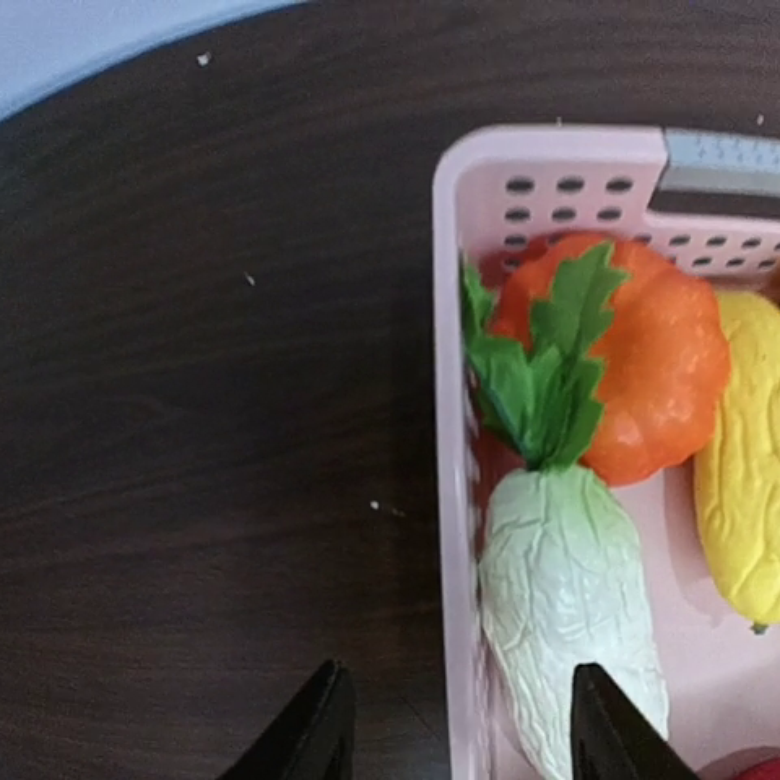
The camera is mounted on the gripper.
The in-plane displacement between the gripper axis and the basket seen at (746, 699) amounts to 117 millimetres right and 96 millimetres down.
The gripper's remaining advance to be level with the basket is 53 millimetres.
